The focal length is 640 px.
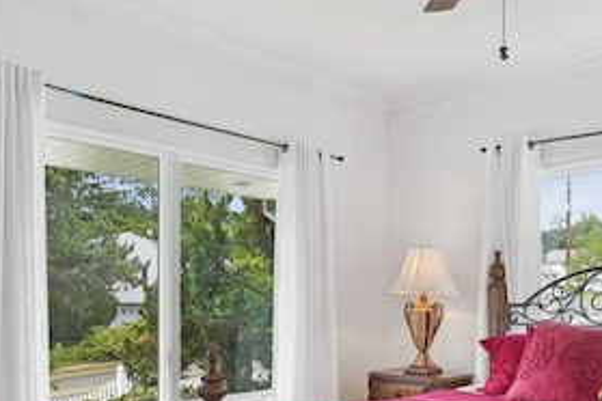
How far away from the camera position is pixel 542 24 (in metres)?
3.52

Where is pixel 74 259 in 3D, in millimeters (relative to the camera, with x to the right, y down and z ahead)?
(-1137, 331, 3574)

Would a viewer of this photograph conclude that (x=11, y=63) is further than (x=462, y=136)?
No

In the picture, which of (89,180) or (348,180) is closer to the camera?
(89,180)

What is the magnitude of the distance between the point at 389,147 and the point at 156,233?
199 cm

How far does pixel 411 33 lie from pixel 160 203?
1.73 metres

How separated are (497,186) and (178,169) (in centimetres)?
196

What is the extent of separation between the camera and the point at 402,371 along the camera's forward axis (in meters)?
4.11

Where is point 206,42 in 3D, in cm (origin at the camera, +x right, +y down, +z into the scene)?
(-50, -87, 403)

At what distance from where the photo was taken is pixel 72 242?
3.59 m

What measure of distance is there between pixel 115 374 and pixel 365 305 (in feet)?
6.09

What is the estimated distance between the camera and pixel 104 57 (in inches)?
147

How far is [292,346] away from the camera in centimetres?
411

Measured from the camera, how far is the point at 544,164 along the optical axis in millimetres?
3980

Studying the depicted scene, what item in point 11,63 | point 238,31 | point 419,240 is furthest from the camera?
point 419,240

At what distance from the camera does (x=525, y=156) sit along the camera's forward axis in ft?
13.1

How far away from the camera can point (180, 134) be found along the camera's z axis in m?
3.96

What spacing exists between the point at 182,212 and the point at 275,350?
104 centimetres

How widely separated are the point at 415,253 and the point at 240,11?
68.9 inches

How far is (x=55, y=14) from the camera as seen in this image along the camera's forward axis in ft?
11.7

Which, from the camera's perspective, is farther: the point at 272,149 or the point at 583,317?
the point at 272,149

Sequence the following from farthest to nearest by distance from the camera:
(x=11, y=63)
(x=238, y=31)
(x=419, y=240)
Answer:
1. (x=419, y=240)
2. (x=238, y=31)
3. (x=11, y=63)

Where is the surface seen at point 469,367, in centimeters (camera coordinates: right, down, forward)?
(116, 115, 423)
